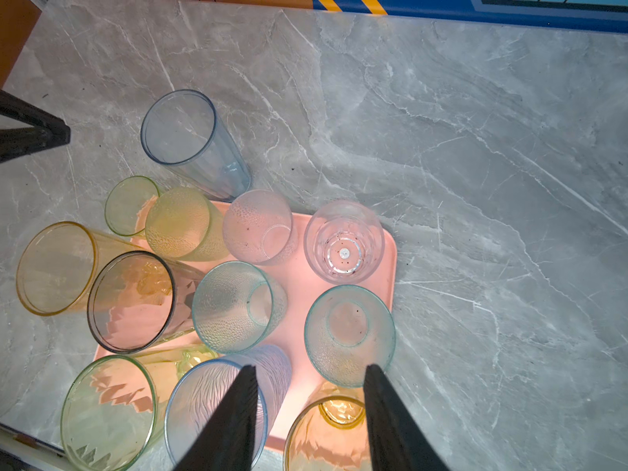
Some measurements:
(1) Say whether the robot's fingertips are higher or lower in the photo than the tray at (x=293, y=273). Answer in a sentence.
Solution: In the photo, the robot's fingertips appear lower than the tray at (x=293, y=273).
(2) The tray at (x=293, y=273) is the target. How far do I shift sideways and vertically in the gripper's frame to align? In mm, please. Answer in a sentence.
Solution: In the end effector's frame, pointing the fingers straight at the tray at (x=293, y=273) calls for a shift of 33 millimeters left and 124 millimeters down.
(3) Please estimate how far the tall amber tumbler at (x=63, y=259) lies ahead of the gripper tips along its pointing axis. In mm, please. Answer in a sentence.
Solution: The forward offset of the tall amber tumbler at (x=63, y=259) from the gripper's fingertips along the gripper's pointing direction is 156 millimeters.
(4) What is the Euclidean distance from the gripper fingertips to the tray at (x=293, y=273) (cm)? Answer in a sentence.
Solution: The separation between the fingertips and the tray at (x=293, y=273) measures 26.9 centimeters.
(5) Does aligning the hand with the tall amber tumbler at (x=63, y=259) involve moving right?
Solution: no
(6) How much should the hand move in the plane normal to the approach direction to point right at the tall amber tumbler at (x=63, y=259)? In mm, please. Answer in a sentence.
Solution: The alignment correction needed for the tall amber tumbler at (x=63, y=259) in the gripper's frame is 250 millimeters left and 52 millimeters down.
